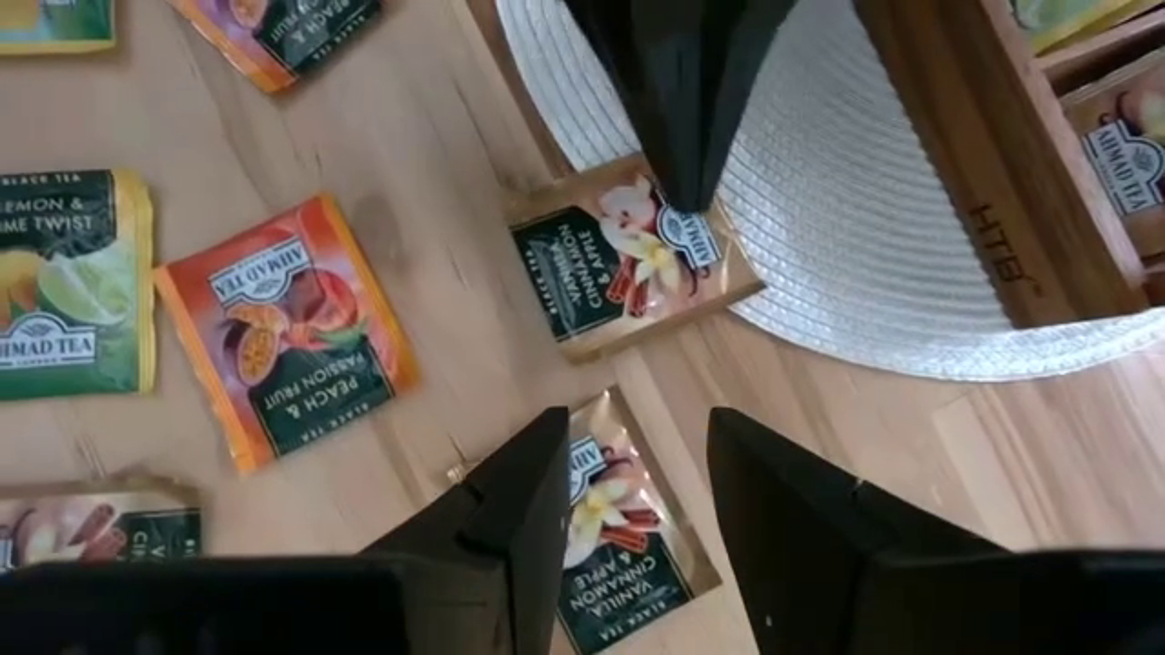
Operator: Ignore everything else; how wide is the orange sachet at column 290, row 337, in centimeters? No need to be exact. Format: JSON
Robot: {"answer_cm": 7}
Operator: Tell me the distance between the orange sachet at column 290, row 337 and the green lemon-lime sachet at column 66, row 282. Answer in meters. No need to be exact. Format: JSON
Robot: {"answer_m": 0.07}
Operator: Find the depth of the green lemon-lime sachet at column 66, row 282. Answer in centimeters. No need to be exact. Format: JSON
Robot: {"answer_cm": 19}
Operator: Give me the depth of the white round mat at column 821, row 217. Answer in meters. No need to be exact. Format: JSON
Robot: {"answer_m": 0.22}
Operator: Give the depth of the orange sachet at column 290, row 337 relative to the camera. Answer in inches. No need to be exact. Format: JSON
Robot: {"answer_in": 8}
